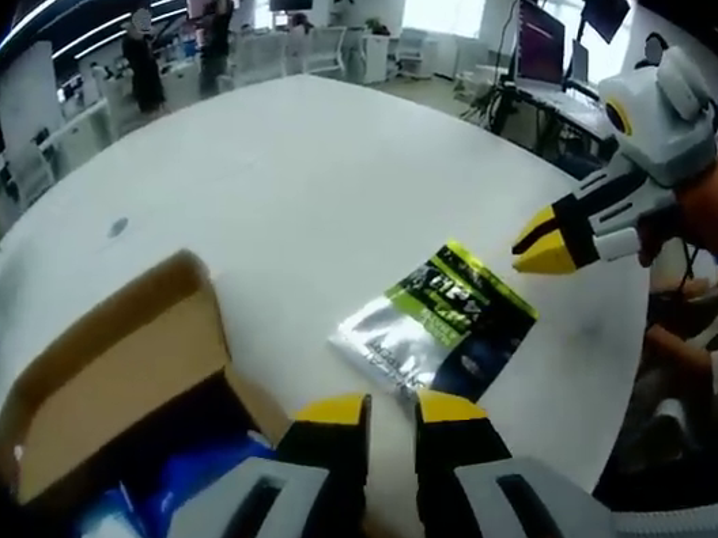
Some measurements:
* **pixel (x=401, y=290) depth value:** 0.253 m
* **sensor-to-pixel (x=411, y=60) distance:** 3.502 m
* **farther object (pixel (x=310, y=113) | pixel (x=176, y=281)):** pixel (x=310, y=113)
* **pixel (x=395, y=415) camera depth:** 0.183 m
